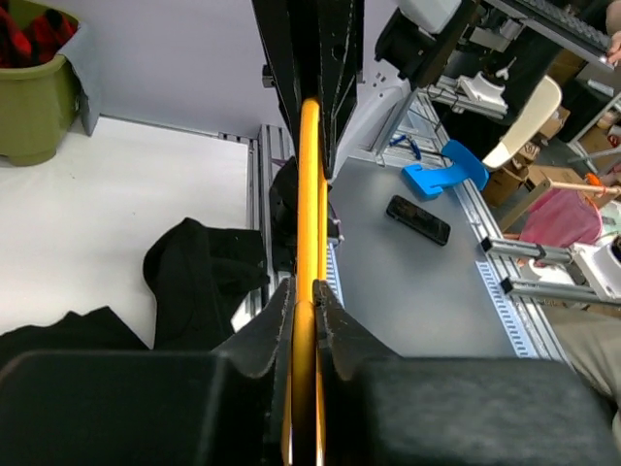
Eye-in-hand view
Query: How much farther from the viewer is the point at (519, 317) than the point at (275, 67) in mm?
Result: 517
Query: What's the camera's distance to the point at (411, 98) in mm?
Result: 859
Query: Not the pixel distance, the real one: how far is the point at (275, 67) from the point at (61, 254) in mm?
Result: 471
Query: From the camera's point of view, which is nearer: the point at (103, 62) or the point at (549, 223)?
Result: point at (103, 62)
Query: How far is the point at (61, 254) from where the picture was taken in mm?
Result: 541
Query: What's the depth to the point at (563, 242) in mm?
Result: 2052
